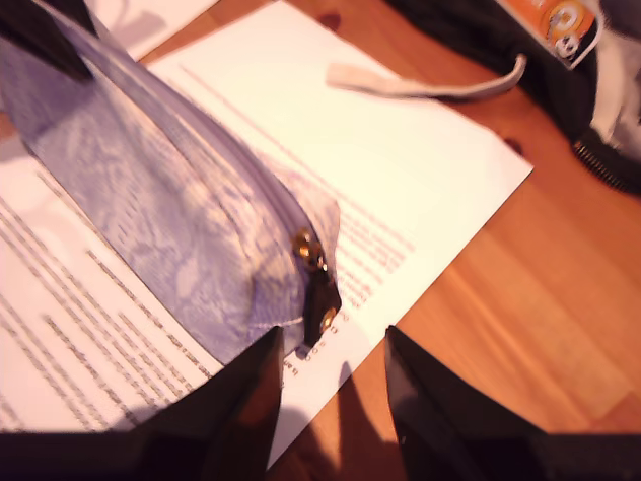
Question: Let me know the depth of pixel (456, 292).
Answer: 0.218 metres

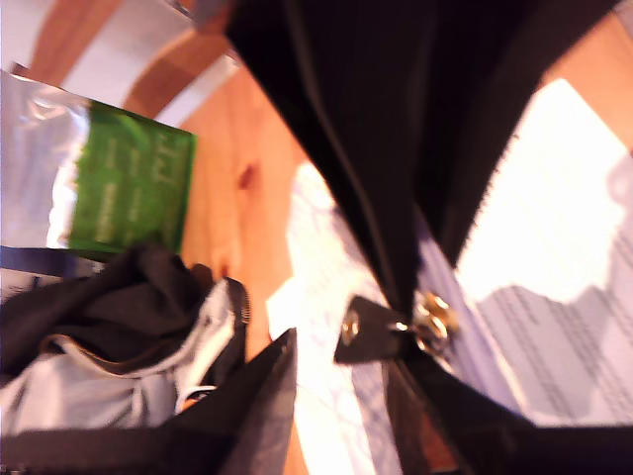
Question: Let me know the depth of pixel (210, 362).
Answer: 0.446 metres

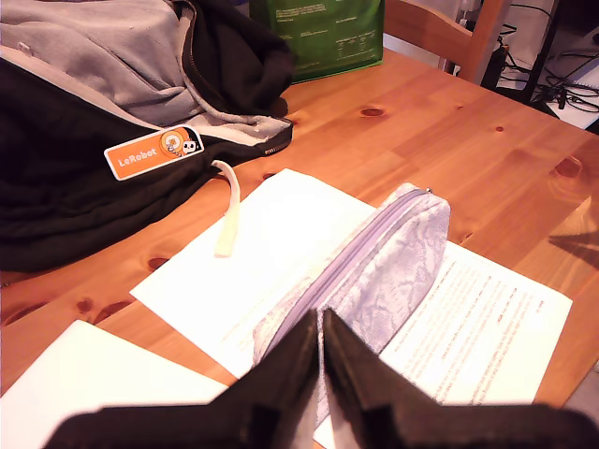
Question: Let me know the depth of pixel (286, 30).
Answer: 0.547 metres

